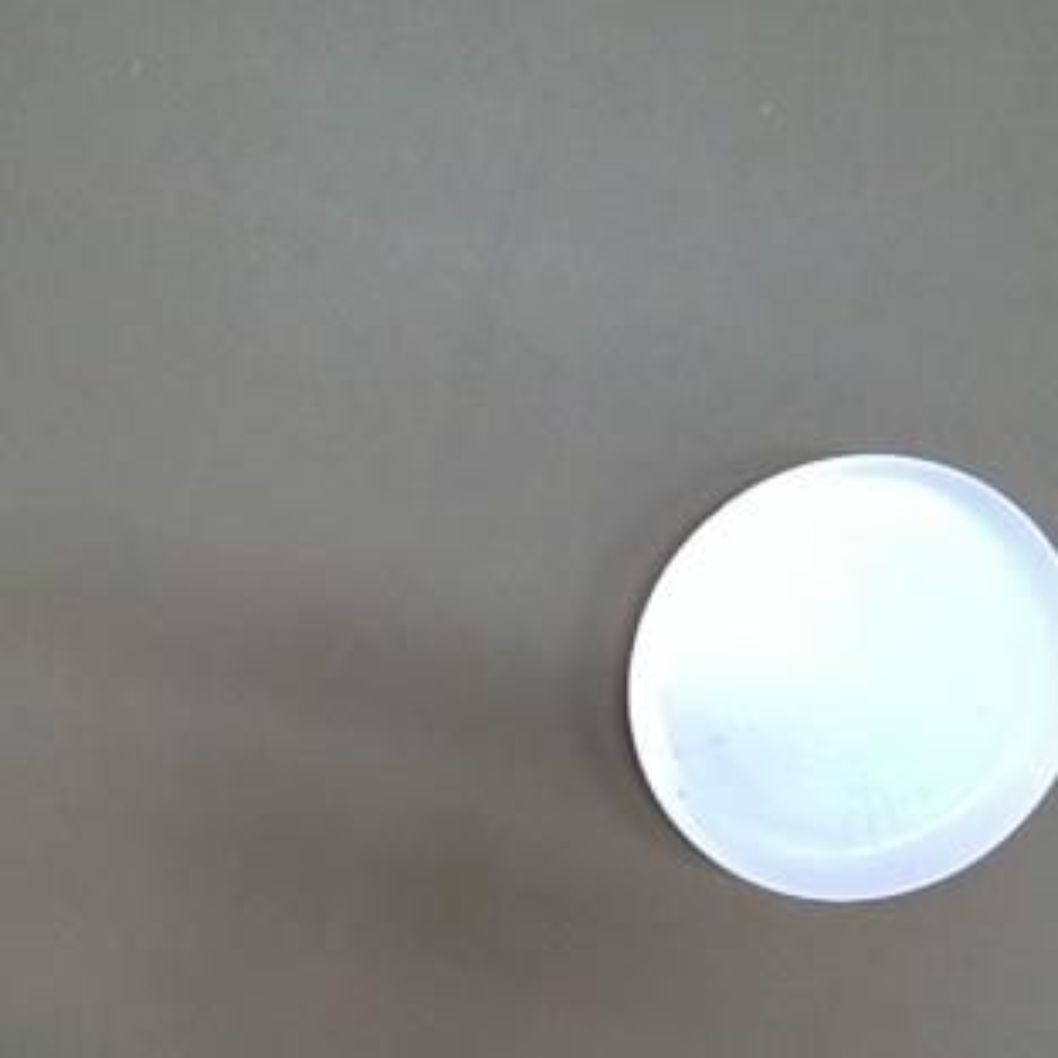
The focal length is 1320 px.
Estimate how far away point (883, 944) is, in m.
0.577
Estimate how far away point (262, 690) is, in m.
0.555
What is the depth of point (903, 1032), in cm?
58.7
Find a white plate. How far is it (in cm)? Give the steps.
Pixel: (859, 656)
Edges: (789, 471), (926, 883)
Apparent size = sqrt((926 - 789)^2 + (883 - 471)^2) = 434 px
Real size ≈ 18.7 cm
Depth = focal length * real size / apparent size = 1320 * 18.7 / 434 = 56.9 cm
